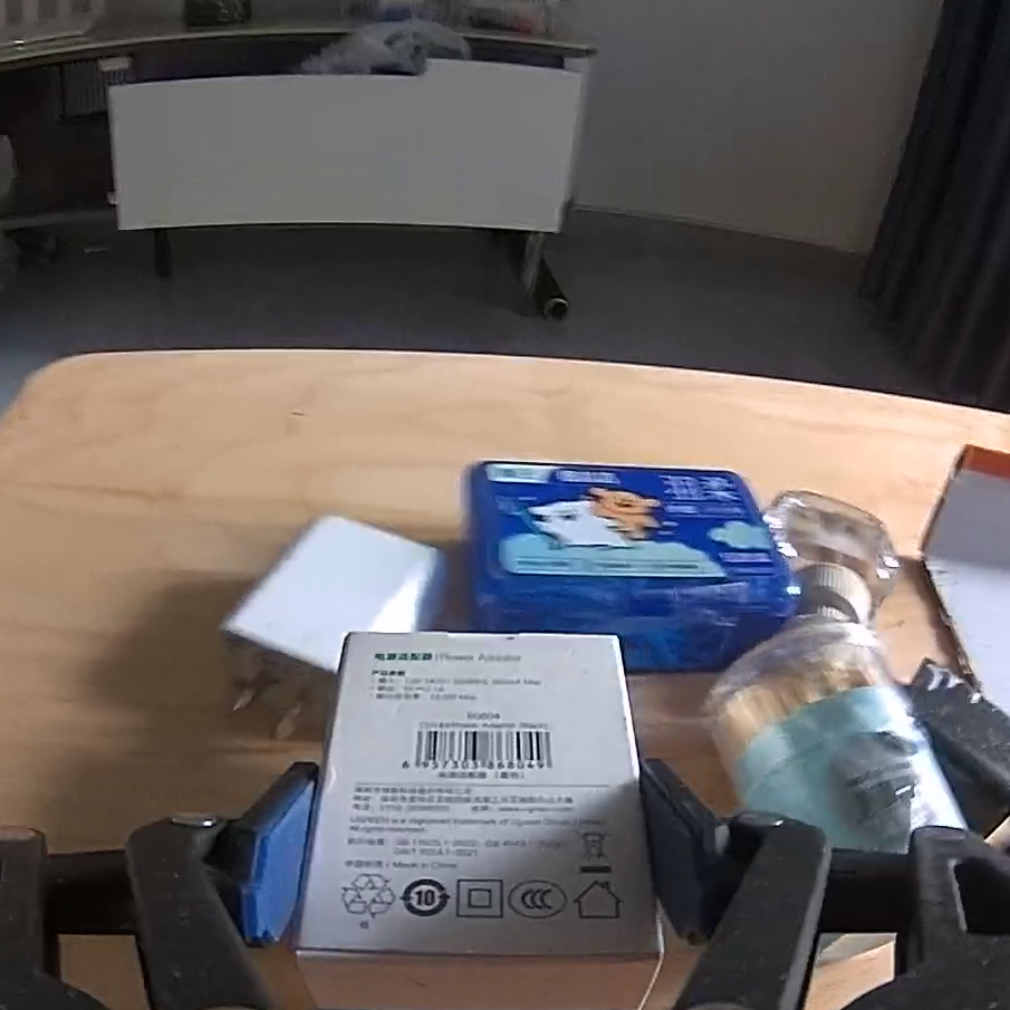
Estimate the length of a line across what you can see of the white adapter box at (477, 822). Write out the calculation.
Real size ~ 5.5 cm
Opposite edges: (316, 821), (643, 824)
Apparent size = sqrt((643 - 316)**2 + (824 - 821)**2) = 327 px
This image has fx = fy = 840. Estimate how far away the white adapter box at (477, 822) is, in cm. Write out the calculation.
Distance = focal length * real size / apparent size = 840 * 5.5 / 327 = 14.1 cm
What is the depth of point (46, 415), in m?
0.305
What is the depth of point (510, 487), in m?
0.241
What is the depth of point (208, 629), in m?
0.232
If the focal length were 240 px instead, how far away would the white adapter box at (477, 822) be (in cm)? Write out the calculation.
Distance = focal length * real size / apparent size = 240 * 5.5 / 327 = 4.0 cm
